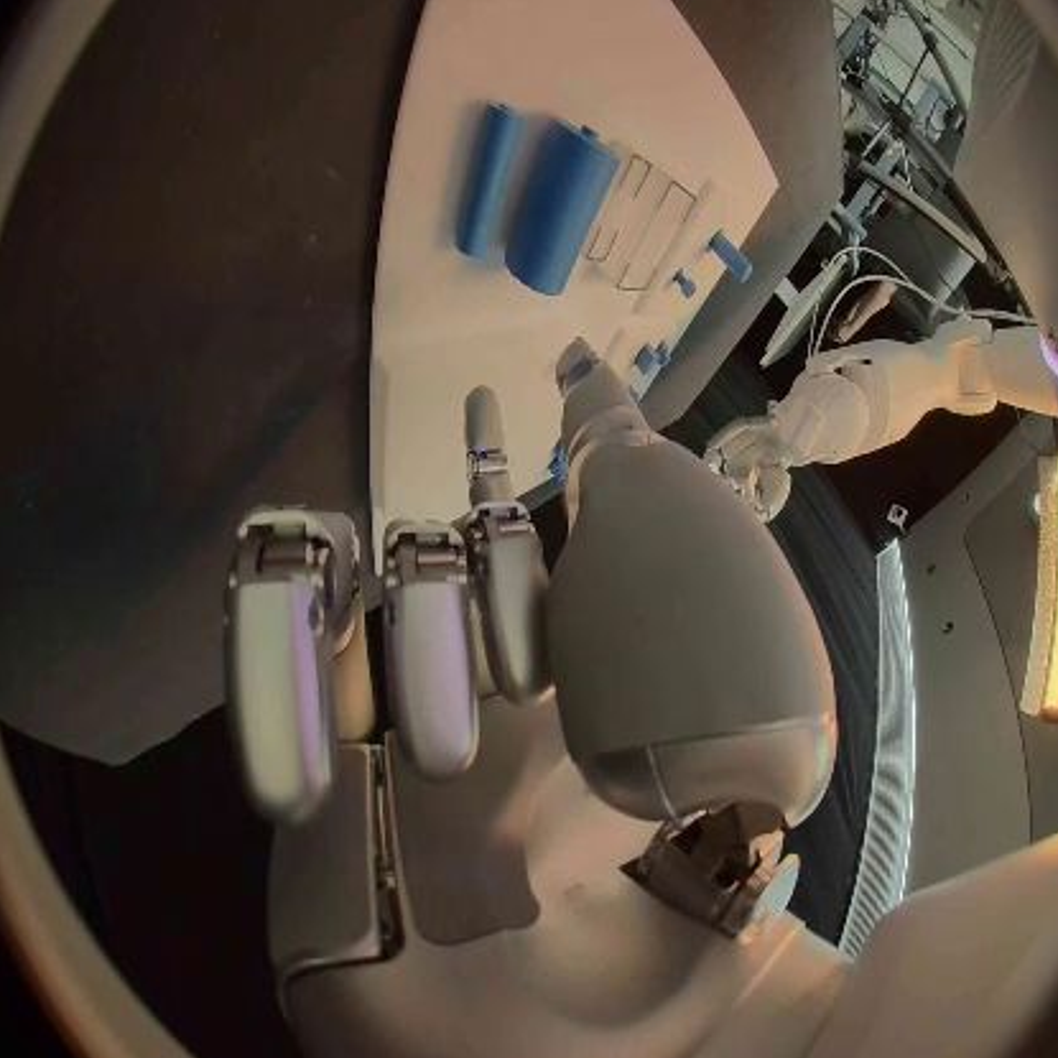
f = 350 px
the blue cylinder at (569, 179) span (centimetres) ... 6
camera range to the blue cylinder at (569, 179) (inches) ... 5
